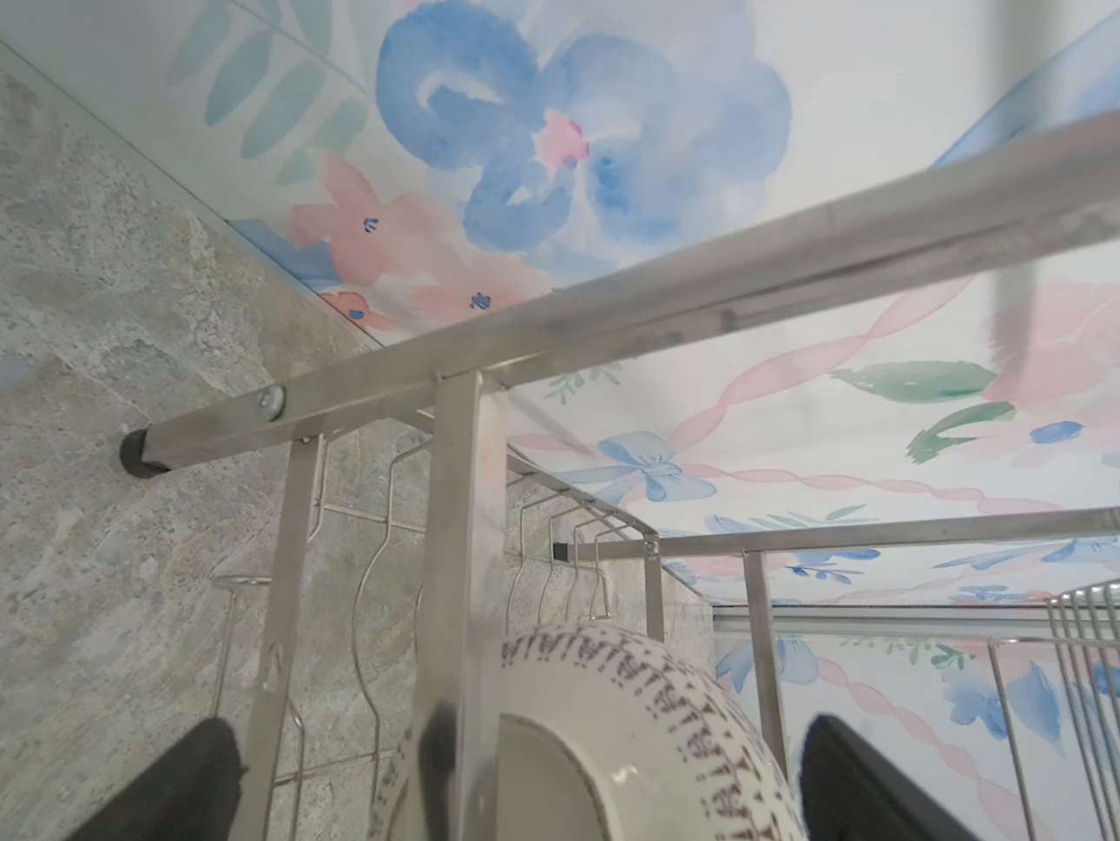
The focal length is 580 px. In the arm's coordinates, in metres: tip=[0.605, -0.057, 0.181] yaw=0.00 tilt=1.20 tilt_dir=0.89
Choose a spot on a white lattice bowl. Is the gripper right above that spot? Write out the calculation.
White lattice bowl: at (688, 799)
Going straight down, the gripper lands at: (402, 739)
Gap right in the image ≈ 0.046 m
Gap up in the image ≈ -0.014 m
Image right, in the arm's axes = (cos(yaw), sin(yaw)) = (cos(0.00), sin(0.00)) = (1.000, 0.000)
Image up, in the arm's axes = (-sin(yaw), cos(yaw)) = (0.000, 1.000)
Move = gap right × image right + gap up × image up = 0.046 × (1.000, 0.000) + (-0.014) × (0.000, 1.000) = (0.046, -0.014) m
New position = tip + move = (0.605, -0.057) + (0.046, -0.014) = (0.651, -0.071) m
Distance to move = √(0.046² + (-0.014)²) = 0.048 m
Lined up (within 0.02 m)? 0.048 ≥ 0.02, so no
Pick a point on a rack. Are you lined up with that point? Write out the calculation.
Rack: at (1116, 176)
Going straight down, the gripper lands at: (402, 739)
Gap right in the image ≈ 0.008 m
Gap up in the image ≈ 0.071 m
Image right, in the arm's axes = (cos(yaw), sin(yaw)) = (cos(0.00), sin(0.00)) = (1.000, 0.000)
Image up, in the arm's axes = (-sin(yaw), cos(yaw)) = (0.000, 1.000)
Move = gap right × image right + gap up × image up = 0.008 × (1.000, 0.000) + 0.071 × (0.000, 1.000) = (0.008, 0.071) m
New position = tip + move = (0.605, -0.057) + (0.008, 0.071) = (0.613, 0.014) m
Distance to move = √(0.008² + 0.071²) = 0.071 m
Lined up (within 0.02 m)? 0.071 ≥ 0.02, so no
